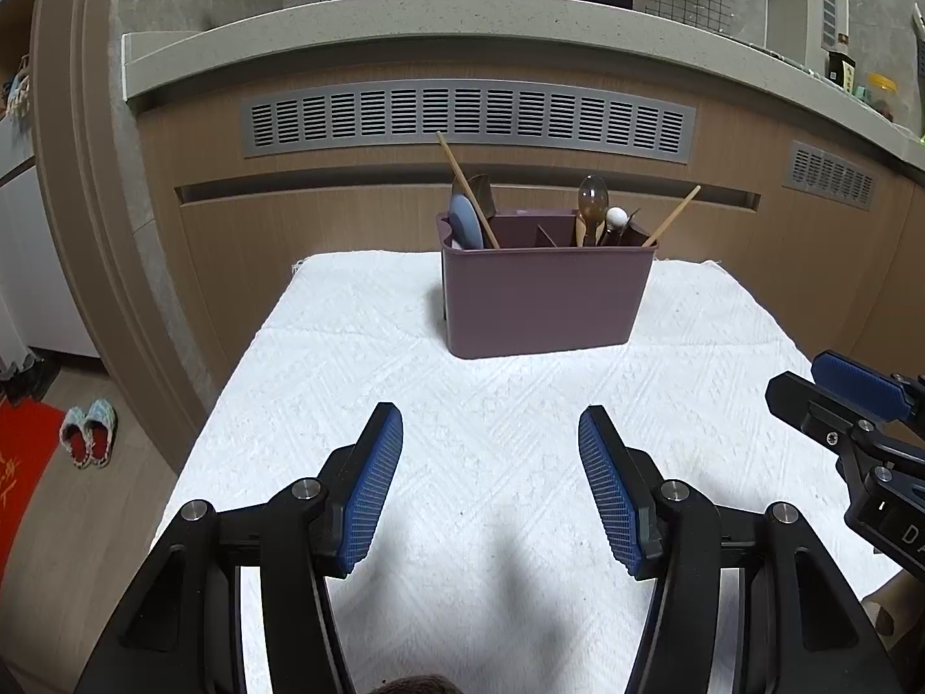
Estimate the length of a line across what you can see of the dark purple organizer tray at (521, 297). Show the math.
Real span ≈ 12.9 cm
Opposite edges: (543, 212), (554, 351)
Apparent span = √((554 - 543)² + (351 - 212)²) = 139 px
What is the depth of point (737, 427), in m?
0.276
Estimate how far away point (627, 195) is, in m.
0.486
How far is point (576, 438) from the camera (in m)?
0.275
